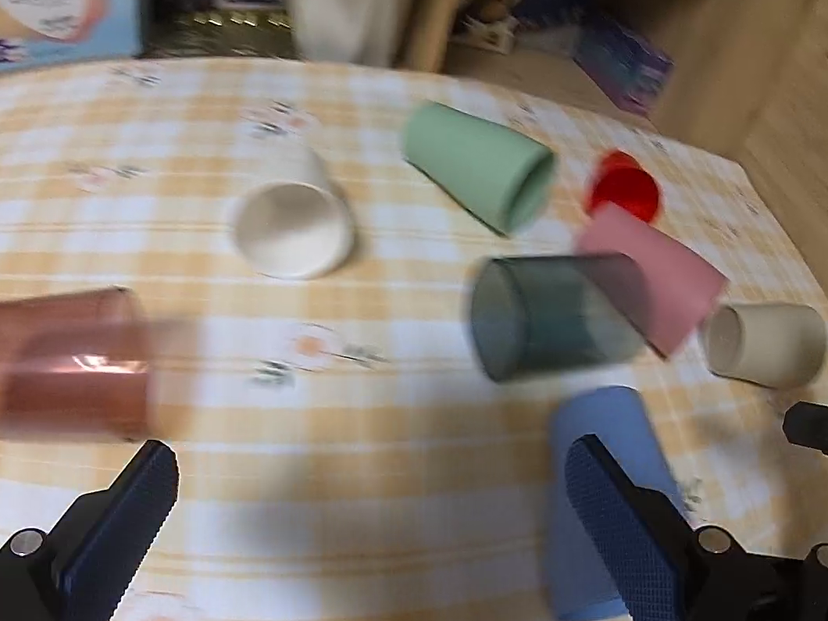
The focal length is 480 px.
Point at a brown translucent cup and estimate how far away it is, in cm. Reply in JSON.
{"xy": [57, 367], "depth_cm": 15.9}
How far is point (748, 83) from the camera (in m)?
0.485
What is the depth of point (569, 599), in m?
0.172
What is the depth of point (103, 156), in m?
0.331
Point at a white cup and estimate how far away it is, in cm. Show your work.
Pixel: (291, 226)
Opposite edges: (248, 188), (350, 250)
Span in pixels = sqrt((350 - 248)**2 + (250 - 188)**2) = 119 px
True span ~ 6.7 cm
Distance = focal length * true span / span in pixels = 480 * 6.7 / 119 = 27.0 cm
